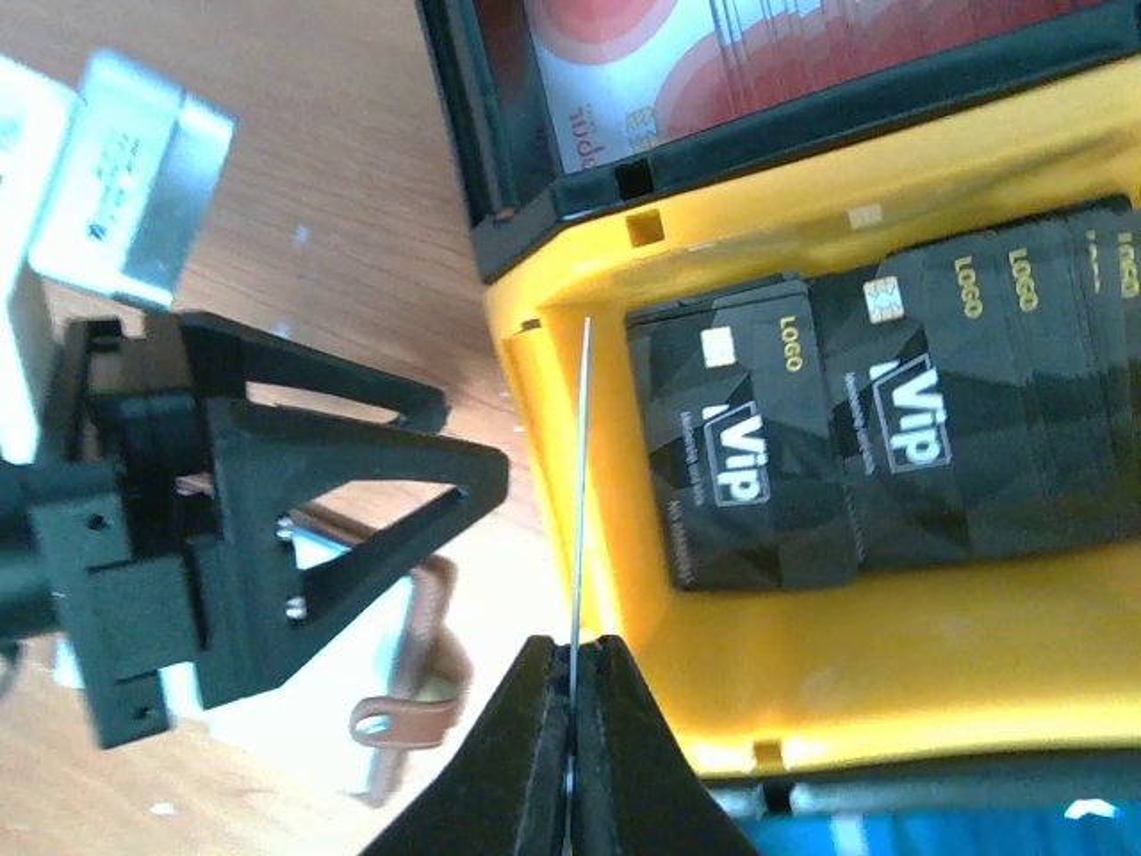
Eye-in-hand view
Given the yellow bin @ column 981, row 658 and the dark VIP card @ column 726, row 364, return the one farther from the camera.
The dark VIP card is deeper.
I'd like the real length of the dark VIP card @ column 726, row 364, please.
It's about 8.7 cm long.
Grasp planning: width of the dark VIP card @ column 726, row 364?
Just about 5.2 cm.
